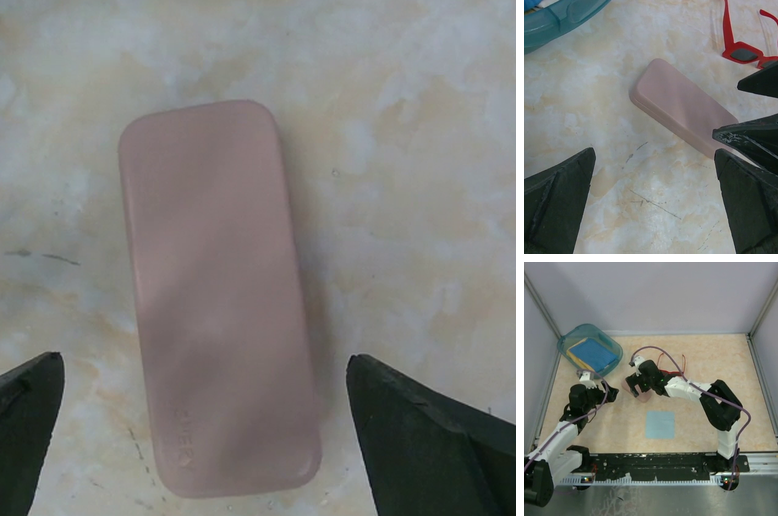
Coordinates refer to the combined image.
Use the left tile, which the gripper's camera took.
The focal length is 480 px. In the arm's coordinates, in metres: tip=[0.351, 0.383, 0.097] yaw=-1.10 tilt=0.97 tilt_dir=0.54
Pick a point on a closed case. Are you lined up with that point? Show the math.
Closed case: at (215, 291)
Where the gripper would land if lowered straight down: (217, 354)
Offset right in the image ≈ -0.002 m
Offset up in the image ≈ 0.026 m
Image right, in the arm's axes = (cos(yaw), sin(yaw)) = (cos(-1.10), sin(-1.10)) = (0.454, -0.891)
Image up, in the arm's axes = (-sin(yaw), cos(yaw)) = (0.891, 0.454)
Move = offset right × image right + offset up × image up = -0.002 × (0.454, -0.891) + 0.026 × (0.891, 0.454) = (0.022, 0.014) m
New position = tip + move = (0.351, 0.383) + (0.022, 0.014) = (0.373, 0.397) m
Distance to move = √(0.022² + 0.014²) = 0.026 m
Lined up (within 0.02 m)? 0.026 ≥ 0.02, so no
